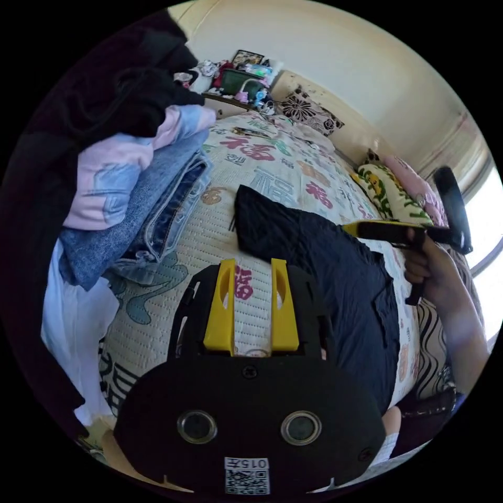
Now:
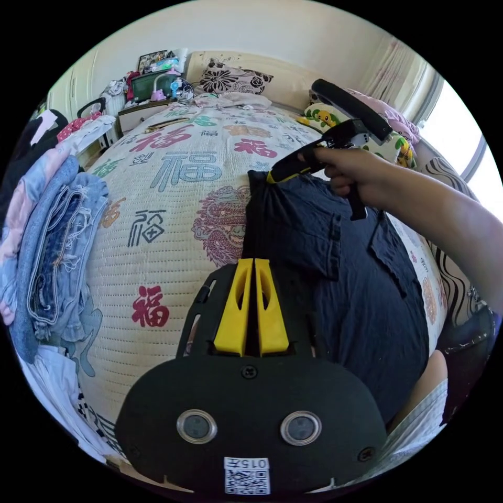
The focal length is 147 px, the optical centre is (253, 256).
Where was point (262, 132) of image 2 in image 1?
[325, 180]
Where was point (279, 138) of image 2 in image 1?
[335, 191]
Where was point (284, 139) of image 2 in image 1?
[339, 193]
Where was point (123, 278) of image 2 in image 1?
[220, 252]
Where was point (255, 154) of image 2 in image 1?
[319, 201]
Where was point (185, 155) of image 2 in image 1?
[272, 177]
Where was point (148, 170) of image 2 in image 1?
[243, 174]
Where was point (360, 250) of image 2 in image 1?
[367, 300]
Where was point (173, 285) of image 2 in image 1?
[261, 275]
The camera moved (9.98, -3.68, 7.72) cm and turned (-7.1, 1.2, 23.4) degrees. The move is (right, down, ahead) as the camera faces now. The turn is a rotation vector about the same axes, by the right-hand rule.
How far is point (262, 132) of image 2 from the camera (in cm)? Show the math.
Match in image 1: (325, 180)
Lens distortion: too large to triangulate
Estimated depth ≈ 42.9 cm
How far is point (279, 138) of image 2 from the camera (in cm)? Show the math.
Match in image 1: (335, 191)
Lens distortion: too large to triangulate
Estimated depth ≈ 42.4 cm
